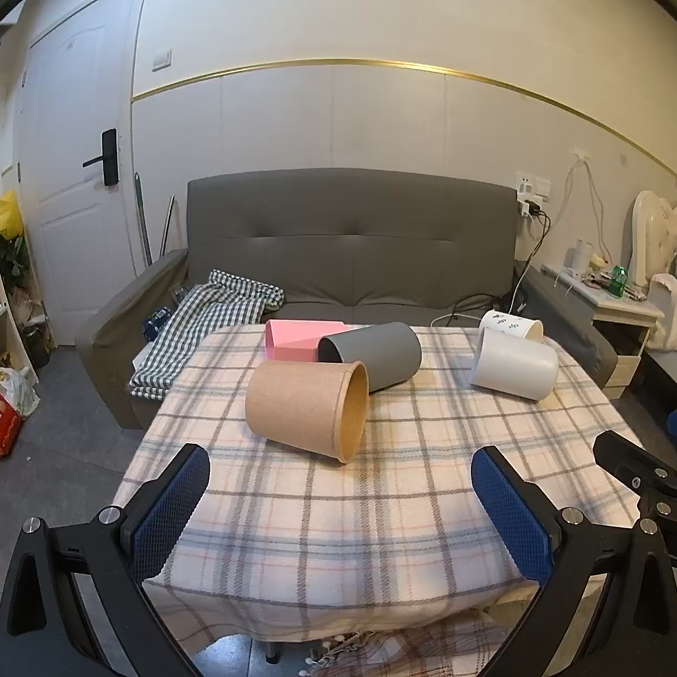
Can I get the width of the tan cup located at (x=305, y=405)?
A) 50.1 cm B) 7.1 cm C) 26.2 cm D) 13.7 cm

B

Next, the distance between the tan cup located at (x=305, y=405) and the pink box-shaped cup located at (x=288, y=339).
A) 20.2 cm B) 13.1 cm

B

